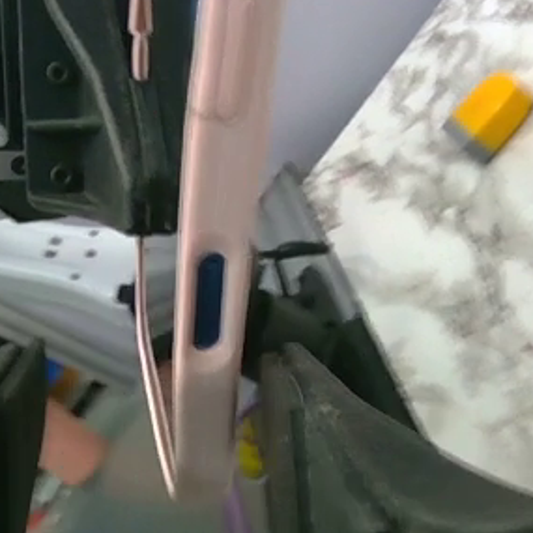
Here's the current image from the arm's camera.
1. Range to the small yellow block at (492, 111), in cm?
45.3 cm
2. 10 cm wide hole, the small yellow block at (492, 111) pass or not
yes
